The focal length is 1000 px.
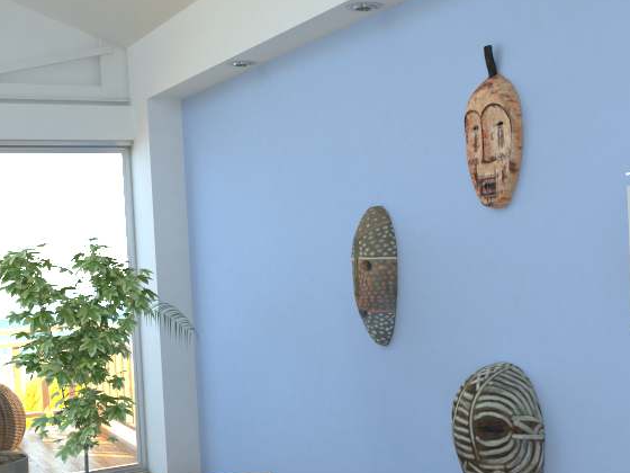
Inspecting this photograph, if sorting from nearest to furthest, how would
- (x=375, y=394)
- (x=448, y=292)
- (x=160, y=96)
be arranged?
(x=448, y=292)
(x=375, y=394)
(x=160, y=96)

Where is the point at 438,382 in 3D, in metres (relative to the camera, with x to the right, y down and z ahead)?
(0.44, 0.52, 3.50)

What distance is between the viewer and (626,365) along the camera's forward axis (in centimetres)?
265

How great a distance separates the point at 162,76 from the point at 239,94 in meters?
0.65

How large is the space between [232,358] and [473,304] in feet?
7.50

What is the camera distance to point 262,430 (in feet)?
16.4

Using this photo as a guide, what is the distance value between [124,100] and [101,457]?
213cm

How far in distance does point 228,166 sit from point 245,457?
4.98 ft

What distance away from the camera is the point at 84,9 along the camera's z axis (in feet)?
18.4

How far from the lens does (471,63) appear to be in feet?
10.6

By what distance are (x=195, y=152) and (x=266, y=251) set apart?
1.10 metres

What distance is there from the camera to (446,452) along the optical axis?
3.47m

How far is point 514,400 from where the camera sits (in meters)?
2.98

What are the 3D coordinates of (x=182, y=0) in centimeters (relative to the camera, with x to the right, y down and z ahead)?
(-65, -116, 502)

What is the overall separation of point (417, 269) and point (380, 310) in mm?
248

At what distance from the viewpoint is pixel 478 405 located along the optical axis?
301 centimetres

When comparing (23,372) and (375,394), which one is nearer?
(375,394)

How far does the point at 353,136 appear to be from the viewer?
3.99 meters

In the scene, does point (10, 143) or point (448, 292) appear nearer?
point (448, 292)

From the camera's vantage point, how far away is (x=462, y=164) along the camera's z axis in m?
3.31

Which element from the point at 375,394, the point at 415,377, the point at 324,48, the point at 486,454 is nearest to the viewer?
the point at 486,454

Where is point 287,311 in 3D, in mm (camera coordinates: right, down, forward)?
(-126, 348, 4649)
